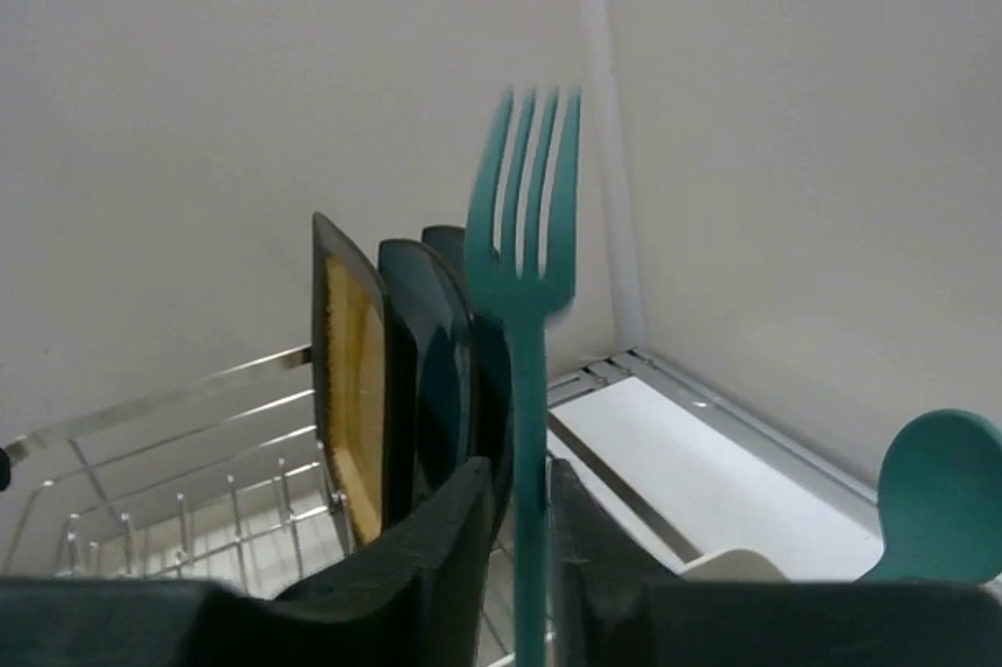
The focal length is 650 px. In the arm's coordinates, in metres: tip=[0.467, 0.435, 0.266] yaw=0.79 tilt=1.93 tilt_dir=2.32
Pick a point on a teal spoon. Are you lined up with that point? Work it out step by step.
Teal spoon: at (951, 499)
Spot straight below the gripper: below the picture
Gap right in the picture ~ 0.100 m
Gap up in the picture ~ 0.000 m
Picture right, in the arm's axes = (cos(yaw), sin(yaw)) = (cos(0.79), sin(0.79)) = (0.704, 0.710)
Picture up, in the arm's axes = (-sin(yaw), cos(yaw)) = (-0.710, 0.704)
Move = gap right * picture right + gap up * picture up = 0.100 * (0.704, 0.710) + 0.000 * (-0.710, 0.704) = (0.070, 0.071) m
Target = tip + move = (0.467, 0.435) + (0.070, 0.071) = (0.537, 0.506) m
Distance to move = sqrt(0.070**2 + 0.071**2) = 0.100 m
Lined up (within 0.02 m)? 0.100 >= 0.02, so no
